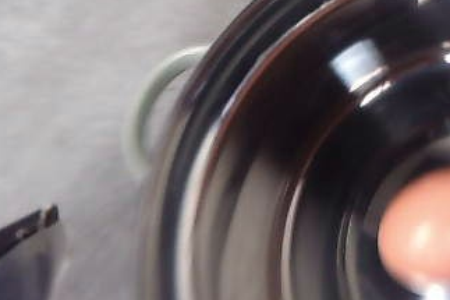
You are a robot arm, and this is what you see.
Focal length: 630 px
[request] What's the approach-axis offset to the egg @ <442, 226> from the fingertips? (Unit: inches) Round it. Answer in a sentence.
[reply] The along-axis distance from the fingertips to the egg @ <442, 226> works out to 4 inches.
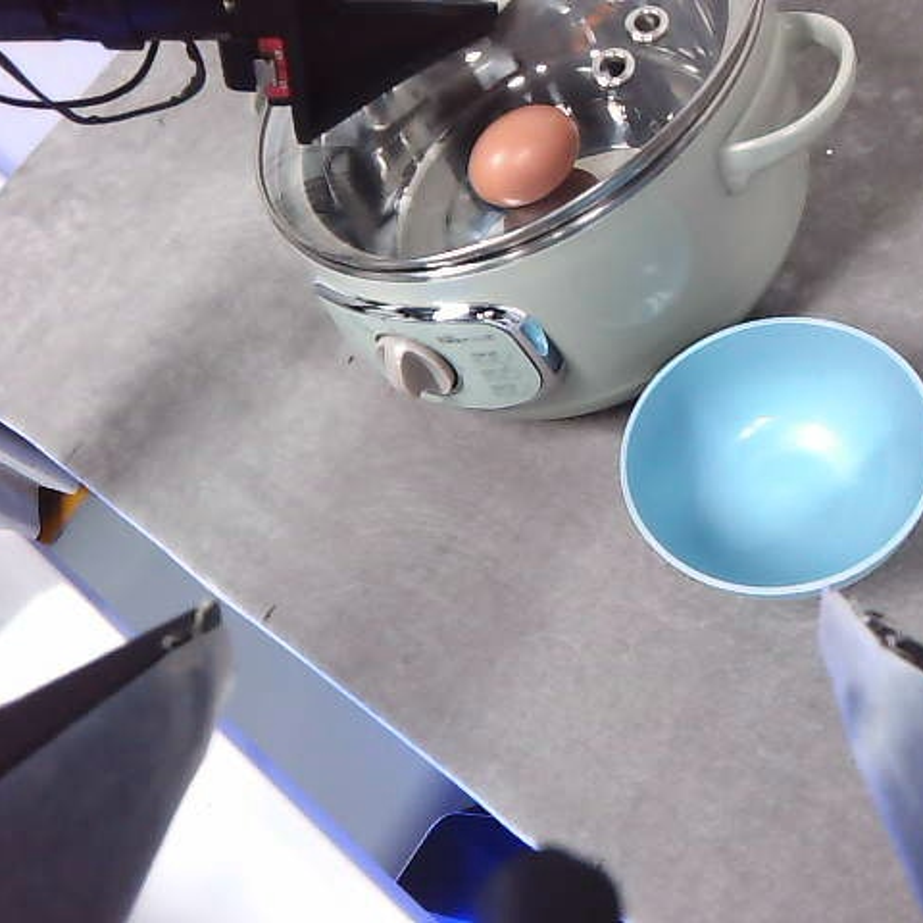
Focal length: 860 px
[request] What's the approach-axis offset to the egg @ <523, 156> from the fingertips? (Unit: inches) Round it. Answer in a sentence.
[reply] The along-axis distance from the fingertips to the egg @ <523, 156> works out to 13 inches.
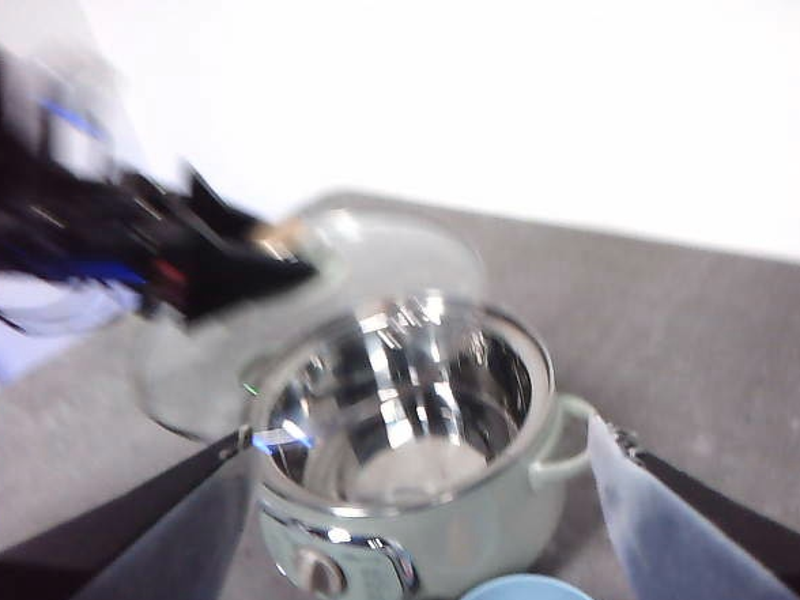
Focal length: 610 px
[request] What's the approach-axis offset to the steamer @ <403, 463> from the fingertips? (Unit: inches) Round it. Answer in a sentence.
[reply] The along-axis distance from the fingertips to the steamer @ <403, 463> works out to 14 inches.
